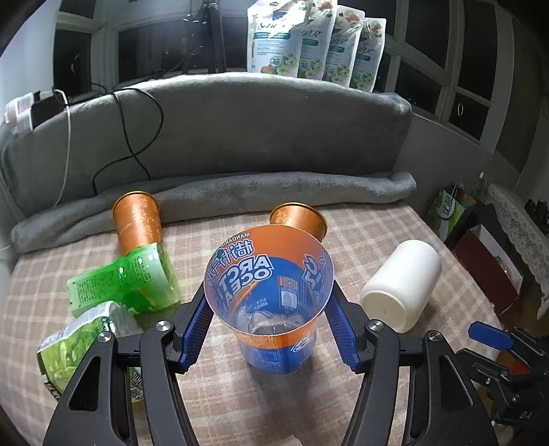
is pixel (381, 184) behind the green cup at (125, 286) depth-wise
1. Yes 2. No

1

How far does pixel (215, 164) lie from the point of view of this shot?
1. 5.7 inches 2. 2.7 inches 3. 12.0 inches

3

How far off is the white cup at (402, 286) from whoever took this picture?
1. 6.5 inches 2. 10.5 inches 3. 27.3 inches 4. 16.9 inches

1

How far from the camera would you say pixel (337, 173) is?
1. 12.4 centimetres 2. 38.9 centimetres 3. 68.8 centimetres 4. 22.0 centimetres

2

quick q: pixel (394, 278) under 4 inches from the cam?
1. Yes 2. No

2

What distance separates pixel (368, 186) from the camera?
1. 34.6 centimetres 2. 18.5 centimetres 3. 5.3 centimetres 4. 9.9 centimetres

1

